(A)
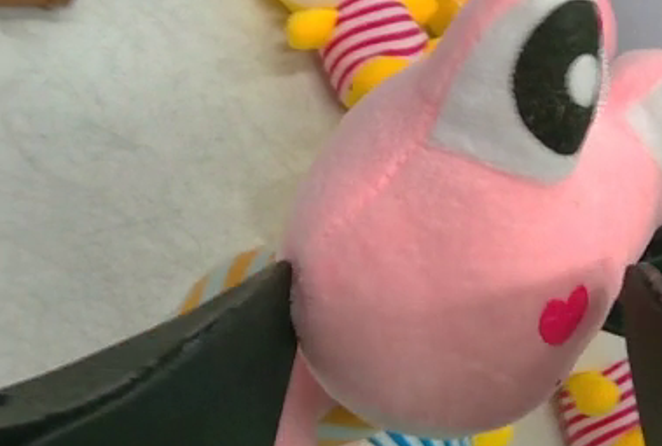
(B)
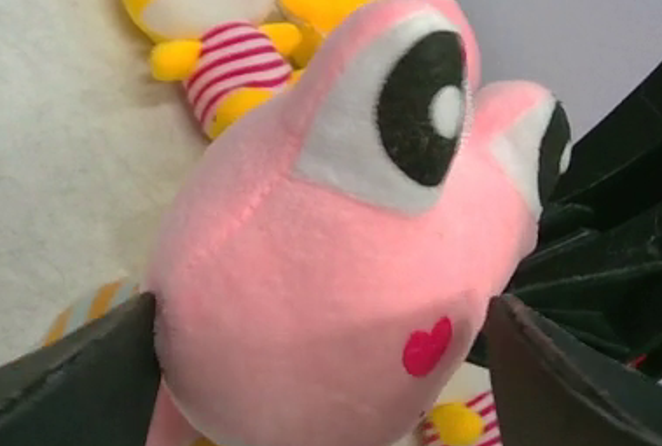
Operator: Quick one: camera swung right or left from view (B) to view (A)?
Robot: left
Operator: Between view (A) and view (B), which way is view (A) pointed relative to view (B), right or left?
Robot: left
